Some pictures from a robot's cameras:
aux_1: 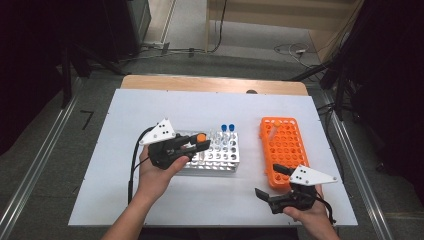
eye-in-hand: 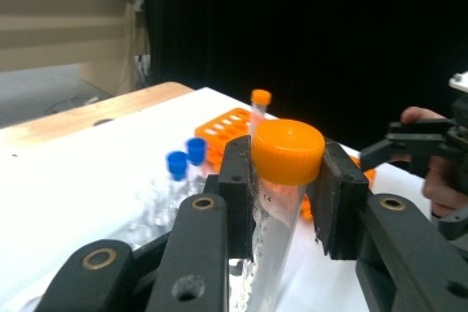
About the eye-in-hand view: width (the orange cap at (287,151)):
2.3 cm.
